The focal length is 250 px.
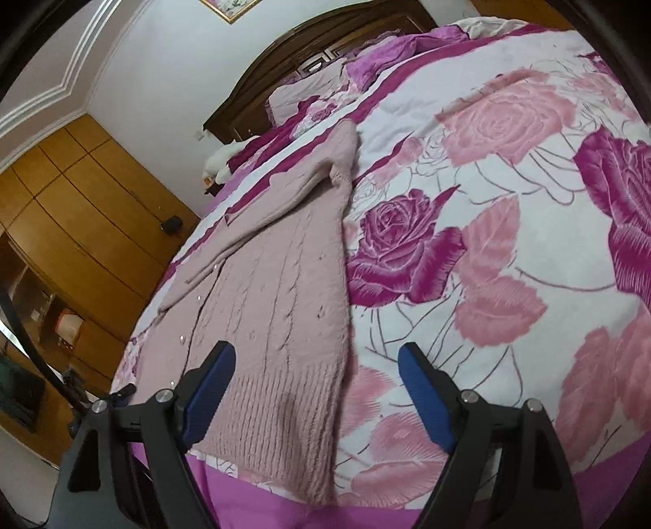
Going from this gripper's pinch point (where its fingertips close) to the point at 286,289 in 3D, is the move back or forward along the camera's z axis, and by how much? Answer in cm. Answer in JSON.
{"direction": "forward", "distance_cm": 6.5}

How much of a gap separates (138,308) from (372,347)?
222.5 centimetres

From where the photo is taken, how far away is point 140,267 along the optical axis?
184.9 cm

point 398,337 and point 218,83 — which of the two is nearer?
point 398,337

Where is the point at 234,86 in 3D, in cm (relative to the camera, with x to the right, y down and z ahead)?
(-65.7, -157.7, 153.1)

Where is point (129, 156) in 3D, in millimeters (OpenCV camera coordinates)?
(-2037, -1335, 1929)

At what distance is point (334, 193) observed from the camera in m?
0.238

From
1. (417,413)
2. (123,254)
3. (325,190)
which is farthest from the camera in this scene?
(123,254)

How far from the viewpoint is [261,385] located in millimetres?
146

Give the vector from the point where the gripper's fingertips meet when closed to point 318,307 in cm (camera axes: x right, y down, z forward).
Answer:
(0.2, -1.7, 3.0)

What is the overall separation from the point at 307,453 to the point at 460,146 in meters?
0.212

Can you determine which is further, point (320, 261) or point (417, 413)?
point (320, 261)

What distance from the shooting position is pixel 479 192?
10.8 cm

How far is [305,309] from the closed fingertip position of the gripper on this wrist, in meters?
0.041

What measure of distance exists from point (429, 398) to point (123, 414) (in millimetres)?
108

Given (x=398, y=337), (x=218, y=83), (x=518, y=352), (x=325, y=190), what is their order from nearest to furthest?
(x=518, y=352) → (x=398, y=337) → (x=325, y=190) → (x=218, y=83)

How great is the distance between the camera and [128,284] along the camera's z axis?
5.578ft

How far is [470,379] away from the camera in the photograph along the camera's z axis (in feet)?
0.250

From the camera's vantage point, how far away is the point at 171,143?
6.331 ft

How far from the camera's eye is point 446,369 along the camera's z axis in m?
0.088

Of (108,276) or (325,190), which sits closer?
(325,190)

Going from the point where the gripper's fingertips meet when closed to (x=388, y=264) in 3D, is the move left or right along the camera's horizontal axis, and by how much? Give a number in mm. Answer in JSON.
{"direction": "right", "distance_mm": 44}

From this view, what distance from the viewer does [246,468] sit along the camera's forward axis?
0.115 meters

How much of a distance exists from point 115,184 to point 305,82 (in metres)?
2.010

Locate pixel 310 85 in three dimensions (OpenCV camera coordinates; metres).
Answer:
(-0.026, -1.323, 1.341)

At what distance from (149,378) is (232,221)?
0.367m

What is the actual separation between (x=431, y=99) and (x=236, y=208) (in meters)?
0.509
